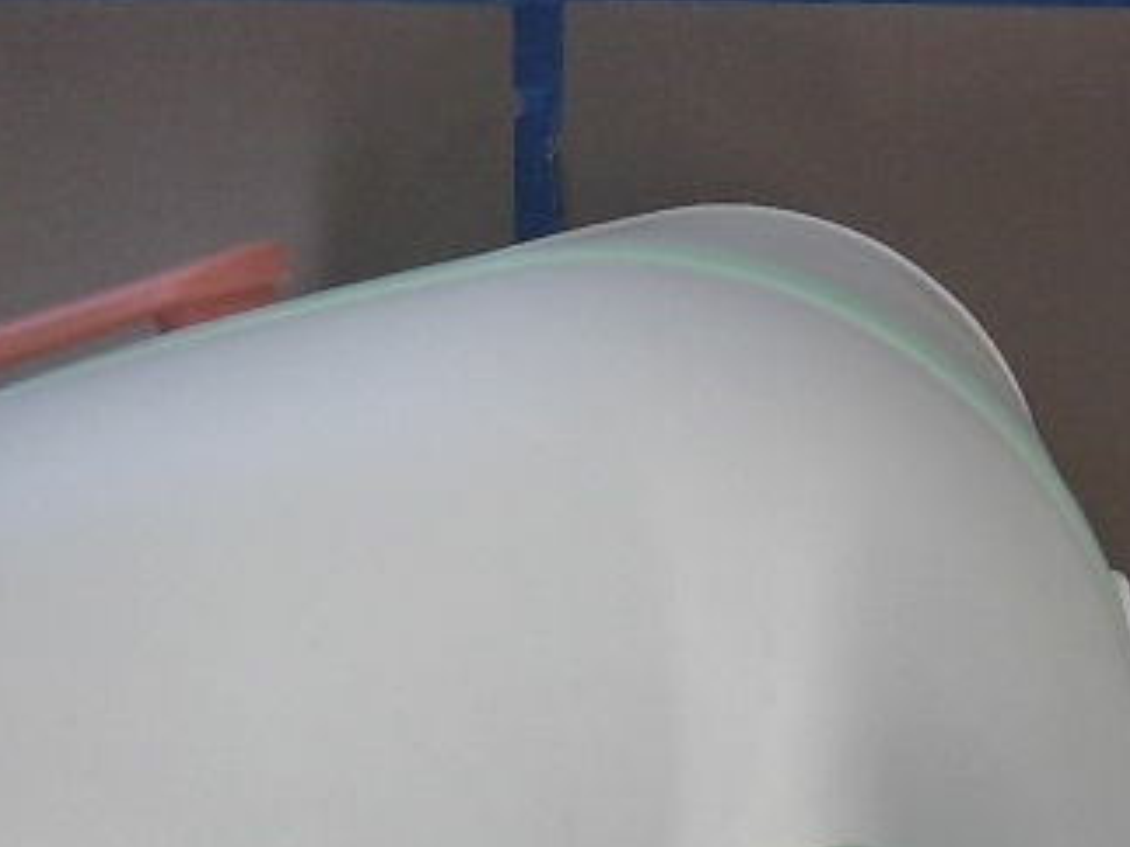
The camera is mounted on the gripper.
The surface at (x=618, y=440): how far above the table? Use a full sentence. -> Relative to the table, the height of the surface at (x=618, y=440) is 17.7 centimeters.
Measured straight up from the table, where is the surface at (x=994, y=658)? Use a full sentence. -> The surface at (x=994, y=658) is 17.4 centimeters above the table.
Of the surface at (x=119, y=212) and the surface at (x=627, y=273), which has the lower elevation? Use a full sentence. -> Of the surface at (x=119, y=212) and the surface at (x=627, y=273), the surface at (x=119, y=212) is lower.
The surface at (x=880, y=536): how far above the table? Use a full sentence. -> Measured up from the table, the surface at (x=880, y=536) is at 17.4 centimeters.
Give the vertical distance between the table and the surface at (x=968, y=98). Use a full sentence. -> The surface at (x=968, y=98) is 0.0 centimeters above the table.
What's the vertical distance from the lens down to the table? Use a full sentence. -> The camera is 32.2 centimeters above the table.
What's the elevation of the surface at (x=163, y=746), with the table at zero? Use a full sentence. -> Relative to the table, the height of the surface at (x=163, y=746) is 18.5 centimeters.
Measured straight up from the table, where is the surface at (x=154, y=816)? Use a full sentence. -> Relative to the table, the height of the surface at (x=154, y=816) is 18.6 centimeters.
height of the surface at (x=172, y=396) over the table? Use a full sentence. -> Measured up from the table, the surface at (x=172, y=396) is at 17.1 centimeters.
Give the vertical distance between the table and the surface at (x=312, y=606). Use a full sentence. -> Measured up from the table, the surface at (x=312, y=606) is at 18.3 centimeters.
